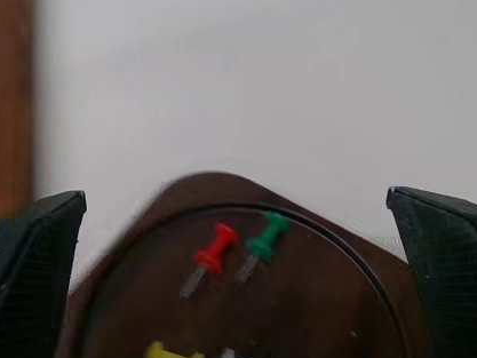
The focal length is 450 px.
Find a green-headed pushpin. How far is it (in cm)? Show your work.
Position in the image: (260, 246)
Edges: (243, 280), (278, 214)
Size in pixels = sqrt((278 - 243)^2 + (280 - 214)^2) = 75 px
Actual size ≈ 2.3 cm
Distance from the camera = focal length * actual size / size in pixels = 450 * 2.3 / 75 = 13.8 cm
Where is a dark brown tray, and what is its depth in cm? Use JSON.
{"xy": [310, 312], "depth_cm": 12.4}
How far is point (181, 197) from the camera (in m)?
0.144
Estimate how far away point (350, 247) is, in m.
0.132
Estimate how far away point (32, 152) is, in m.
0.169
